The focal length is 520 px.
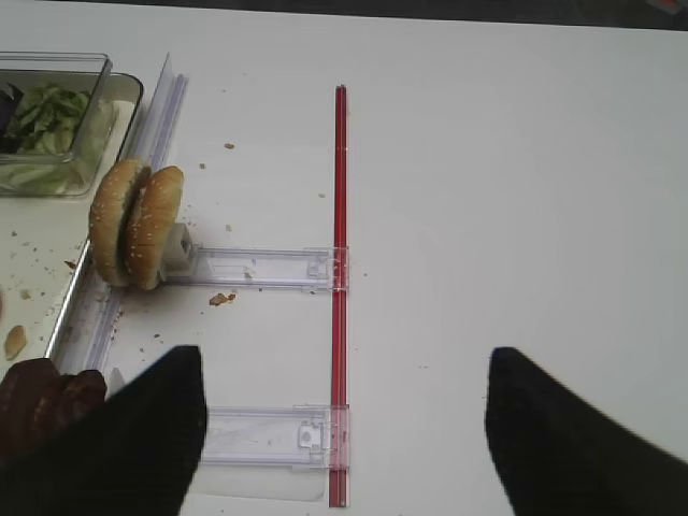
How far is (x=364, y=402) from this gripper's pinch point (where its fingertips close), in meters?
0.243

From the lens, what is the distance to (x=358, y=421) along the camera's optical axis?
0.344m

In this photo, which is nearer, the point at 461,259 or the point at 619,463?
the point at 619,463

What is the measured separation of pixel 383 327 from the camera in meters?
0.381

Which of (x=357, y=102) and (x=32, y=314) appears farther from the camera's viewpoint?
(x=357, y=102)

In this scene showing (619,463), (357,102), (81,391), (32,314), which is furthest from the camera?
(357,102)

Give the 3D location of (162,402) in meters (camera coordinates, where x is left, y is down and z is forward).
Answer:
(0.033, 0.029, 0.095)

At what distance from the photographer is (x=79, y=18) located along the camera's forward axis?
0.583m

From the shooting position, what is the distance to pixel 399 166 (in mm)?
470

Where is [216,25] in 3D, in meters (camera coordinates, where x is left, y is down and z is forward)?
(0.144, -0.240, 0.584)

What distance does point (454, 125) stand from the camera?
50.3cm

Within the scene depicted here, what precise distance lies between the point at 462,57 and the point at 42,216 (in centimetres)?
43.2

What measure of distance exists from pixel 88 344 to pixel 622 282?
396 millimetres

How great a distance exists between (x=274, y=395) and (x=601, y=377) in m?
0.224

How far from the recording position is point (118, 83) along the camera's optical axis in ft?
1.576

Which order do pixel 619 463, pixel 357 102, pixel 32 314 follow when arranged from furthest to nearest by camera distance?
1. pixel 357 102
2. pixel 32 314
3. pixel 619 463

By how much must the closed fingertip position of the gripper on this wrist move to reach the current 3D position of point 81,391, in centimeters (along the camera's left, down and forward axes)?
(15.0, 5.2, 17.9)

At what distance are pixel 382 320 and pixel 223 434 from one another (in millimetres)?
132

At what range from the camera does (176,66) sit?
1.781ft

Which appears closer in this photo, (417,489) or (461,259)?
(417,489)

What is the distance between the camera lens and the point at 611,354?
37.3cm

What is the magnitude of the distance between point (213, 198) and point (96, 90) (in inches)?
5.21

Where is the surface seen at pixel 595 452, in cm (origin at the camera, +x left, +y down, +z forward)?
(-3.6, 3.0, 7.6)

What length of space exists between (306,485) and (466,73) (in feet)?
1.383

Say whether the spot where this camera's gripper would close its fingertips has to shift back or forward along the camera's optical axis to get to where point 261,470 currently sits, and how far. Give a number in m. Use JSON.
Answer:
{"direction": "forward", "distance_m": 0.209}

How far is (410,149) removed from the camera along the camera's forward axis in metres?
0.483

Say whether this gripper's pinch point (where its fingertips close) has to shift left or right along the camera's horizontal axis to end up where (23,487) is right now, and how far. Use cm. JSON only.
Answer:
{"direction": "left", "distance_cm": 4.1}
